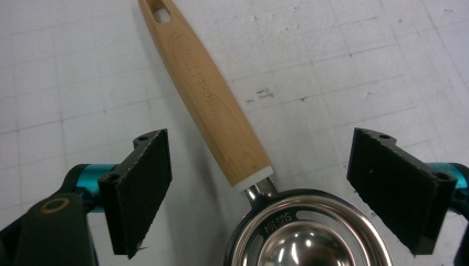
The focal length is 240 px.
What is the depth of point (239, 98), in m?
0.133
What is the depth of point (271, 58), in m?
0.138
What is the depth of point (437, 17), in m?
0.145
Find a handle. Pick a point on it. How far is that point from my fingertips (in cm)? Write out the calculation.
Where the fingertips would meet: at (253, 146), depth ~ 11.2 cm
Handle: at (221, 123), depth ~ 11.0 cm
Ahead = object depth - fingertip depth = 11.0 - 11.2 = -0.2 cm
Right of the fingertips ~ -1.4 cm
Down from the fingertips ~ -1.1 cm
Total distance = sqrt(ahead**2 + right**2 + down**2) = sqrt((-0.2)**2 + (-1.4)**2 + (-1.1)**2) = 1.8 cm
